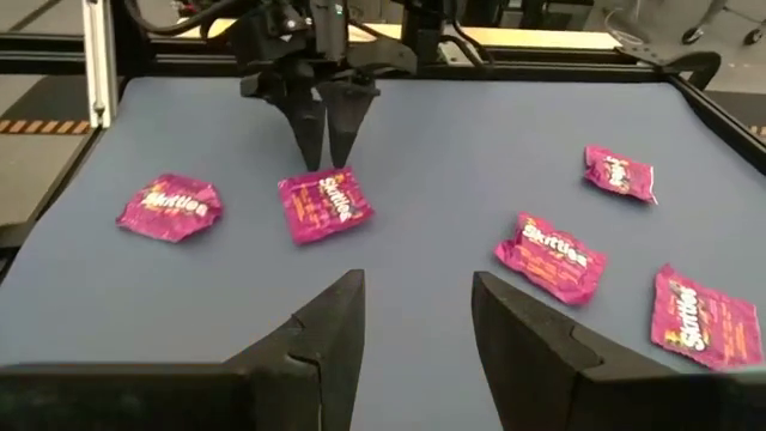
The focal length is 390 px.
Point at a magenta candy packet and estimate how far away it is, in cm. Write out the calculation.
Pixel: (326, 205)
Opposite edges: (285, 215), (361, 189)
Span in pixels = √((361 - 285)² + (215 - 189)²) = 80 px
Real span ≈ 7.3 cm
Distance = focal length · real span / span in pixels = 390 · 7.3 / 80 = 35.6 cm
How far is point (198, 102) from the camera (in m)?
0.447
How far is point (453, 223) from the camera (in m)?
0.350
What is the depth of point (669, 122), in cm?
49.3
